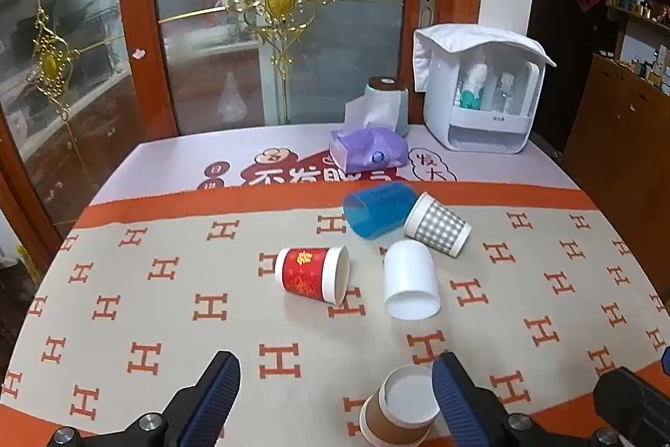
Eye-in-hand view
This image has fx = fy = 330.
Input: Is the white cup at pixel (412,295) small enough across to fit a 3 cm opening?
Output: no
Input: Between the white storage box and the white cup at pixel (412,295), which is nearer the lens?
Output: white cup
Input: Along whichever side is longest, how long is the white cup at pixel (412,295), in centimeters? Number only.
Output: 10.4
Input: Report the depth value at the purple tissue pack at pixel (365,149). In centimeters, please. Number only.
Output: 60.6
